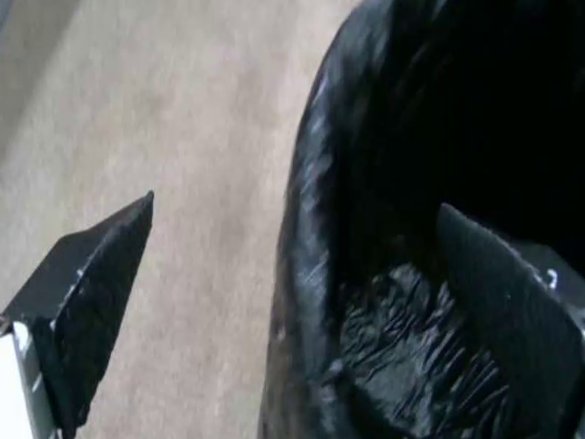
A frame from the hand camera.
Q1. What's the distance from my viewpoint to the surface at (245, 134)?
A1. approximately 17.4 in

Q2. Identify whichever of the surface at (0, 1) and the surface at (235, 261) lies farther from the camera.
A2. the surface at (0, 1)

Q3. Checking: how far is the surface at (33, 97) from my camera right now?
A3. approximately 17.3 in

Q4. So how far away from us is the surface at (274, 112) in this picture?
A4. approximately 17.9 in

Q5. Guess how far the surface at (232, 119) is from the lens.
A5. approximately 17.6 in

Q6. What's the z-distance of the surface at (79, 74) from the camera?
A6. approximately 18.0 in

